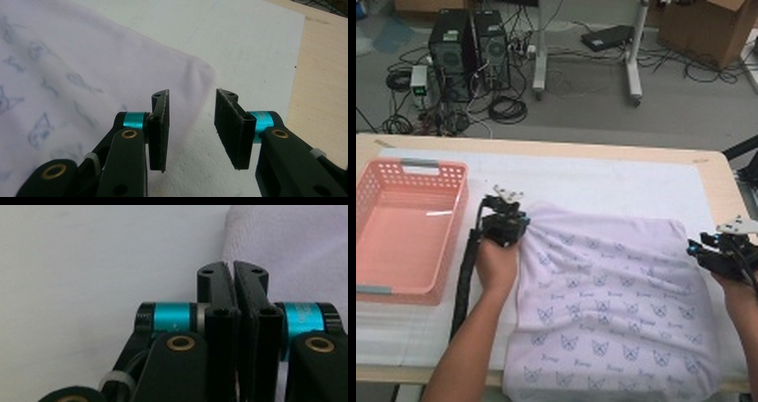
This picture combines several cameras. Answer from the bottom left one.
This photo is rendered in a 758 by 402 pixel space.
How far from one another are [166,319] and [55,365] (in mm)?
61

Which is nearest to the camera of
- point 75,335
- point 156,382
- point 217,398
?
point 156,382

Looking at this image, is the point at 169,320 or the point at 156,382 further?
the point at 169,320

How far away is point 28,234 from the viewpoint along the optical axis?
6.13 inches

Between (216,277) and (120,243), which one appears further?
(120,243)

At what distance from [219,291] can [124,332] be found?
5.4 cm

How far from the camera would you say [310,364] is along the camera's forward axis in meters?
0.066

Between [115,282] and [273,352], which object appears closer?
[273,352]

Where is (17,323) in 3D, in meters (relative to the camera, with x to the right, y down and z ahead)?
(-0.061, 0.007, 0.135)

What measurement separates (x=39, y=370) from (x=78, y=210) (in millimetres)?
78

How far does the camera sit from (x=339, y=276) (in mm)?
124

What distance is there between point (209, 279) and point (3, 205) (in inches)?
4.86

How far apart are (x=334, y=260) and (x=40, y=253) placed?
12.7 centimetres

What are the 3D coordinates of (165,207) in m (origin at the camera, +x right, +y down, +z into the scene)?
(-0.004, -0.048, 0.161)

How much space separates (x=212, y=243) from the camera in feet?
0.488

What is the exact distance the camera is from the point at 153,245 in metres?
0.150

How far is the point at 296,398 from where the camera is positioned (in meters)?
0.073

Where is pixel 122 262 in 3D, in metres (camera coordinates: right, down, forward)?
(-0.022, -0.018, 0.147)

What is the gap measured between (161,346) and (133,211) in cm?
10.5

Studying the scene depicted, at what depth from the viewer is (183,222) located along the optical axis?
15.6cm

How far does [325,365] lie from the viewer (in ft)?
0.213

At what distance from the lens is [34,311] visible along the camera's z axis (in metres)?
0.137

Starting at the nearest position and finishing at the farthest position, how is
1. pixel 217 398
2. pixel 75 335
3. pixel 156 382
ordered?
pixel 156 382 < pixel 217 398 < pixel 75 335
